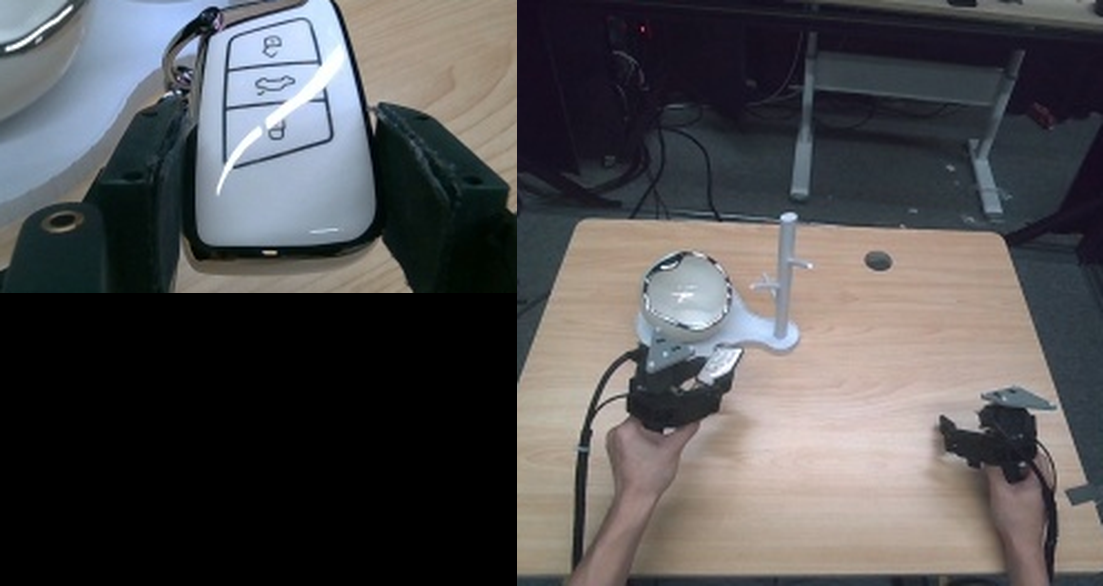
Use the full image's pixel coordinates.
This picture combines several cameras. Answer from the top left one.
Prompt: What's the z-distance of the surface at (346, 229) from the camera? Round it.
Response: ~9cm

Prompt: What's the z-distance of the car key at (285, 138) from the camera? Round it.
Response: ~10cm

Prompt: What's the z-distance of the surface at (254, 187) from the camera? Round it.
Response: ~9cm

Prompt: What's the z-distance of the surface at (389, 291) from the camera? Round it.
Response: ~20cm

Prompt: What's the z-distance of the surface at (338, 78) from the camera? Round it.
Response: ~10cm

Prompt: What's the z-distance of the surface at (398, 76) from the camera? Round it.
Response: ~27cm

